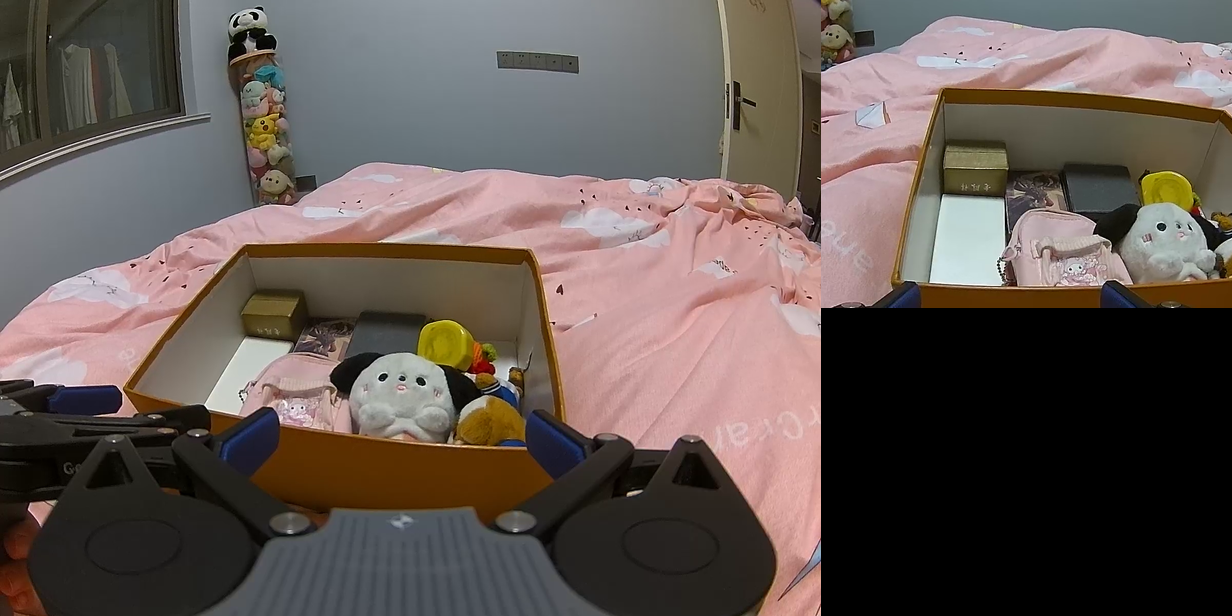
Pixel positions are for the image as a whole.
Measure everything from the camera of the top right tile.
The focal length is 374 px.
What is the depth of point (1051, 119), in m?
0.35
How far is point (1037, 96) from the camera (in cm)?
33.4
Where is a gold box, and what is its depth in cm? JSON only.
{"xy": [975, 168], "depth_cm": 33.2}
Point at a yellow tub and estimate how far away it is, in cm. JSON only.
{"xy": [1166, 190], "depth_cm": 32.9}
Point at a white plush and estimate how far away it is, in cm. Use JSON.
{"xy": [1163, 242], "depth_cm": 25.8}
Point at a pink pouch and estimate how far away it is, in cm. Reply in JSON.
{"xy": [1059, 258], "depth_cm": 26.3}
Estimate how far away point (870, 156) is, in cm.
34.7
